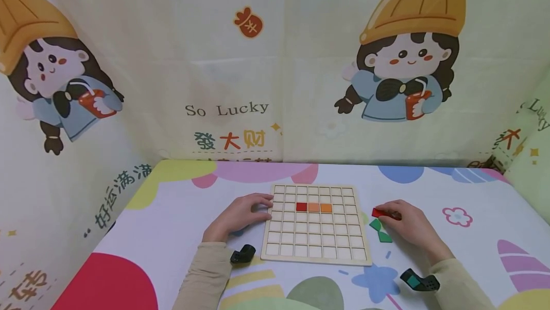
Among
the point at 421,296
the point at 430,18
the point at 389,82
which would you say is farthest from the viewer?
the point at 389,82

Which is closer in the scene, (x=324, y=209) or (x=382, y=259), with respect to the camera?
(x=382, y=259)

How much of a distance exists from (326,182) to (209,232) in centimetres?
32.6

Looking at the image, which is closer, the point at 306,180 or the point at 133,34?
the point at 133,34

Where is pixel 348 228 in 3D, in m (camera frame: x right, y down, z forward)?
(0.165, 0.182, 0.527)

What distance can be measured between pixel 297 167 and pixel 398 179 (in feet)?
0.916

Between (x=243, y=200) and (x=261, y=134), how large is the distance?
0.242 m

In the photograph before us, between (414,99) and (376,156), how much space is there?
209mm

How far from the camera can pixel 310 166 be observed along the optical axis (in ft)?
2.285

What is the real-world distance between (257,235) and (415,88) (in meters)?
0.532

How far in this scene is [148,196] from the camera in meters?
0.628

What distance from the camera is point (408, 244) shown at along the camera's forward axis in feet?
1.521

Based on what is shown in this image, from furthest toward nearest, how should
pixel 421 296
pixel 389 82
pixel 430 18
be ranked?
pixel 389 82
pixel 430 18
pixel 421 296

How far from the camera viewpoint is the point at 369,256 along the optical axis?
47.6cm

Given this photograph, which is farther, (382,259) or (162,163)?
(162,163)

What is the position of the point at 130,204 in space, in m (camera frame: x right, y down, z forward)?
(-0.361, 0.136, 0.614)

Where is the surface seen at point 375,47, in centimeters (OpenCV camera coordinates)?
(22.2, -26.3, 51.2)

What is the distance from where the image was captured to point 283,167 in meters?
0.702

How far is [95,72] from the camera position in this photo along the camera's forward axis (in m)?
0.596

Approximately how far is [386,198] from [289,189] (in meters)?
0.243

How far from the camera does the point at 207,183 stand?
0.662 meters

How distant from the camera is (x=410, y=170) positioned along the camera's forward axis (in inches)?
25.78

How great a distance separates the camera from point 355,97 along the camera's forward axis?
0.587 meters
